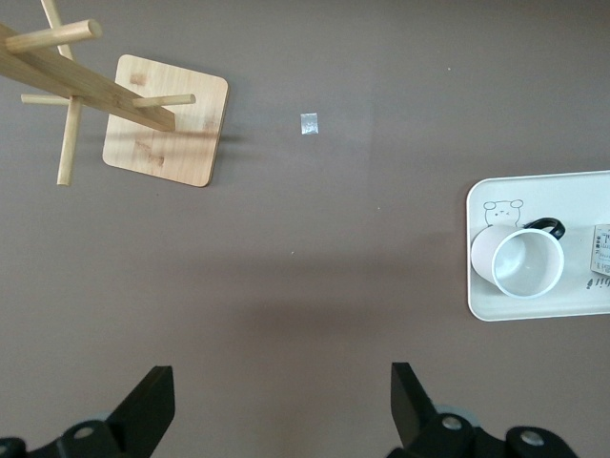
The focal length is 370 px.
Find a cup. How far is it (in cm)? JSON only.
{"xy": [519, 266], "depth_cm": 56.7}
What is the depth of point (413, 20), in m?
0.521
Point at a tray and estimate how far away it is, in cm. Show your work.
Location: (571, 195)
Endpoints: (537, 176), (539, 318)
Apparent size = √((539 − 537)² + (318 − 176)²) = 142 px
True size ≈ 22.1 cm
Depth = focal length × true size ÷ apparent size = 370 × 22.1 ÷ 142 = 57.6 cm
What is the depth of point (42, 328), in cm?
58.2
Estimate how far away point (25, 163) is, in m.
0.550
